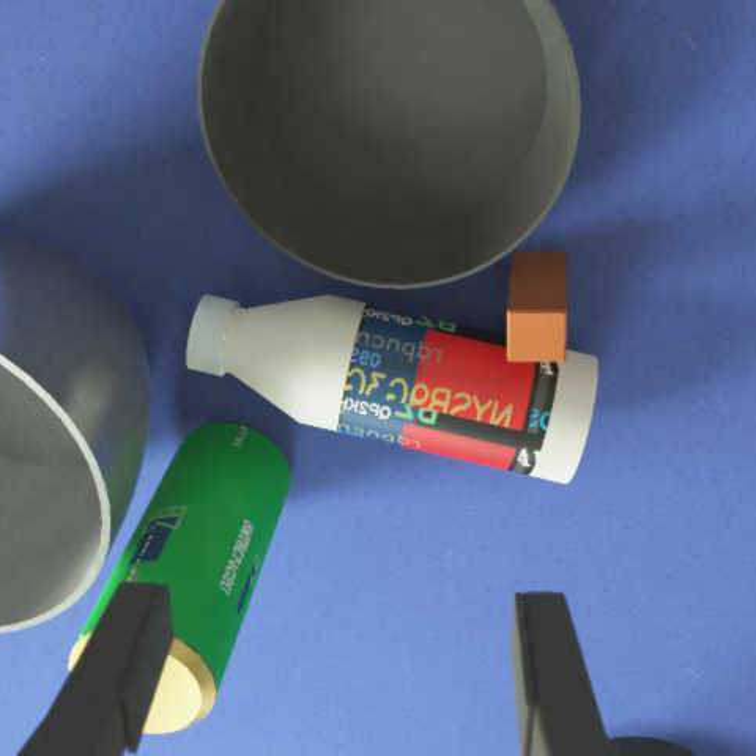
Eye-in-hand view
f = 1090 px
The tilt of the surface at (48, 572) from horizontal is 85 deg.
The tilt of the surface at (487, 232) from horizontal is 71 deg.
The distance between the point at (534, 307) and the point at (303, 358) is 8.9 cm.
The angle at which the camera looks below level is 58 deg.
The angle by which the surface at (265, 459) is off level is 90 deg.
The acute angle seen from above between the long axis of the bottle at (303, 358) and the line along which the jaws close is 10 deg.
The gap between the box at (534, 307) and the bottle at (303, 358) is 0.7 cm.
